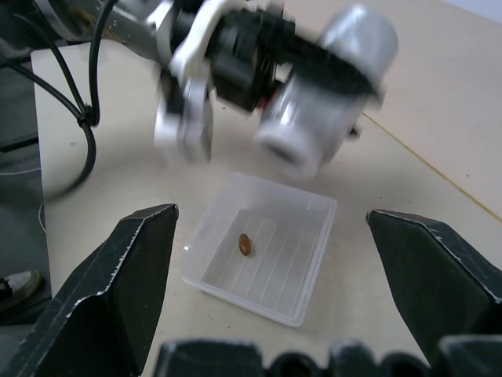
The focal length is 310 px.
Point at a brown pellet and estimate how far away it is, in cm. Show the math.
Pixel: (244, 244)
Endpoints: (245, 233), (245, 255)
Size in the image = 255 - 233 = 22 px
True size ≈ 1.9 cm
Distance = focal length * true size / size in the image = 310 * 1.9 / 22 = 26.8 cm
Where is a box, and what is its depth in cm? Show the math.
Pixel: (309, 205)
Endpoints: (196, 227), (320, 265)
Size in the image = sqrt((320 - 196)^2 + (265 - 227)^2) = 130 px
True size ≈ 11.8 cm
Distance = focal length * true size / size in the image = 310 * 11.8 / 130 = 28.1 cm
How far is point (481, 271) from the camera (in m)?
0.062
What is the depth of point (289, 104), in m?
0.190
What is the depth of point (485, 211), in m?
0.290
